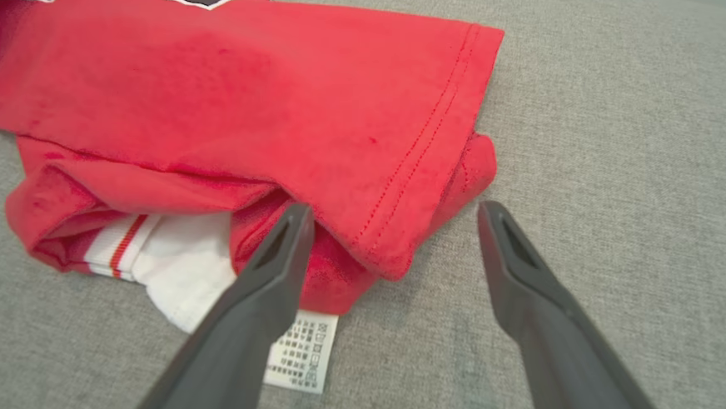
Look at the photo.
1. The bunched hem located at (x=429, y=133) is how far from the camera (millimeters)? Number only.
154
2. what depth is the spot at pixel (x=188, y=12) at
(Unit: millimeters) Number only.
192
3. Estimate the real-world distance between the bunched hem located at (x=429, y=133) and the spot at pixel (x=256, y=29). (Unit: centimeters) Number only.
9.7
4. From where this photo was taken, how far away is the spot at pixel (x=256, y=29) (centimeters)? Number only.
18.6
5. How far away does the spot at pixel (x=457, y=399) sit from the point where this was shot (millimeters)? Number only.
138
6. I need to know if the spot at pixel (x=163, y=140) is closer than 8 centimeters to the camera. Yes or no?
no
